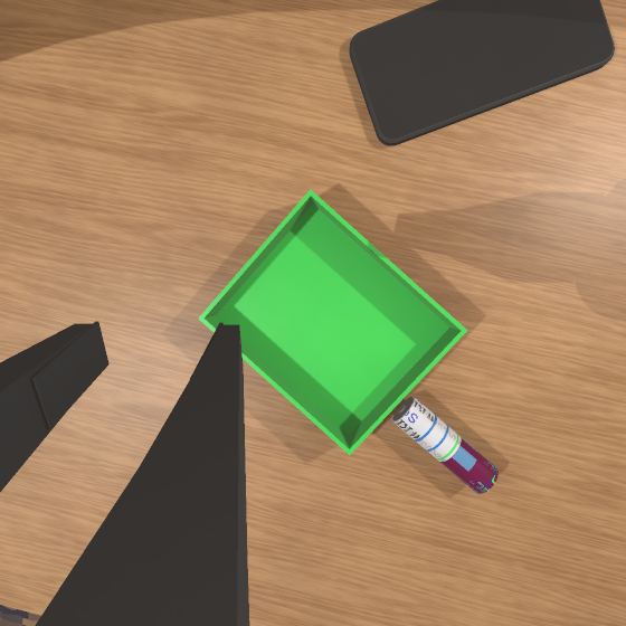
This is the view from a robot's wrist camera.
How far is the tray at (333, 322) laterally from where the fingertips are, in millimetres? Number only. Use signs: + is left. -53
left shift needed to align gripper with the phone? nope
find the forward offset of the phone from the fingertips along the approach axis
Answer in millimetres. Number only. 194
